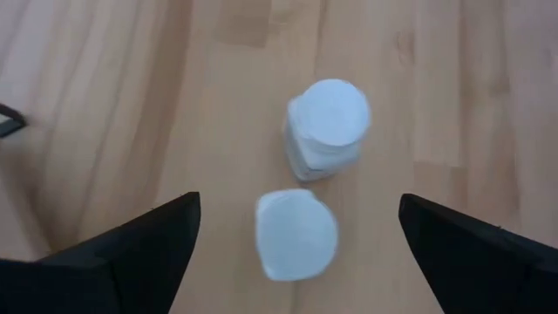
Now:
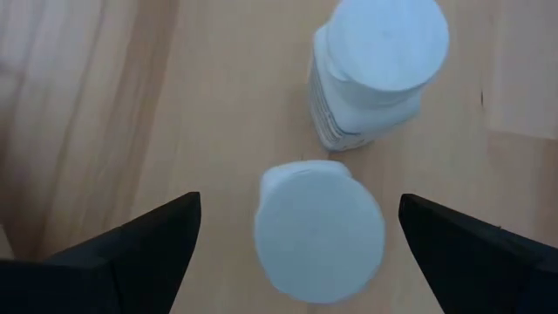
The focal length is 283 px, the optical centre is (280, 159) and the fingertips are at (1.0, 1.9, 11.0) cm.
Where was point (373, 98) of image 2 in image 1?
[327, 149]
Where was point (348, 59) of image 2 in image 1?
[310, 125]
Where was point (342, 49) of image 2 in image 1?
[306, 119]
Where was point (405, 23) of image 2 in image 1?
[342, 103]
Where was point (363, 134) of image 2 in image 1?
[324, 170]
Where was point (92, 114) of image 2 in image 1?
[116, 150]
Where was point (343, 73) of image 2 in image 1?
[308, 134]
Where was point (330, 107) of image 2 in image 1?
[301, 153]
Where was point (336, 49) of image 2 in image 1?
[303, 119]
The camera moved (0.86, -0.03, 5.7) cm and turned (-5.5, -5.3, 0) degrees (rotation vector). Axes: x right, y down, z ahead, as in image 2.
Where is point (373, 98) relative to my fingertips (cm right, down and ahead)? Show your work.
In image 1: (327, 149)
Lens distortion: small
Corrected for the turn = (327, 149) rotated by (5.5, 5.3, 0) degrees = (355, 121)
Parallax in y = 121 - 98 = 23 px
Pixels from centre = 121 - 159 = -38 px
Depth = (focal length * move down - pixels from centre * move ahead) / parallax = (283 * (-0.03) - (-38) * 5.7) / 23 = (-8.49 - (-216.6)) / 23 = 208.11 / 23 = 9.0 cm
Right of the camera = (x - centre x) * depth / focal length = (373 - 280) * 9.0 / 283 = 3.0 cm
Down from the camera = (y - centre y) * depth / focal length = (98 - 159) * 9.0 / 283 = -1.9 cm
Offset = (right, down, depth) - fingertips = (3.0, -1.9, 9.0) - (1.0, 1.9, 11.0) = (2.0, -3.8, -2.0) cm
Between the fingers? no
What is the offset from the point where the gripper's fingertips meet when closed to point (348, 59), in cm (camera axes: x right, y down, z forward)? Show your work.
In image 1: (310, 125)
Lens distortion: small
Corrected for the turn = (310, 125) rotated by (5.5, 5.3, 0) degrees = (338, 96)
Parallax in y = 96 - 59 = 37 px
Pixels from centre = 96 - 159 = -63 px
Depth = (focal length * move down - pixels from centre * move ahead) / parallax = (283 * (-0.03) - (-63) * 5.7) / 37 = (-8.49 - (-359.1)) / 37 = 350.61 / 37 = 9.5 cm
Right of the camera = (x - centre x) * depth / focal length = (348 - 280) * 9.5 / 283 = 2.3 cm
Down from the camera = (y - centre y) * depth / focal length = (59 - 159) * 9.5 / 283 = -3.4 cm
Offset = (right, down, depth) - fingertips = (2.3, -3.4, 9.5) - (1.0, 1.9, 11.0) = (1.3, -5.3, -1.5) cm
Between the fingers? no
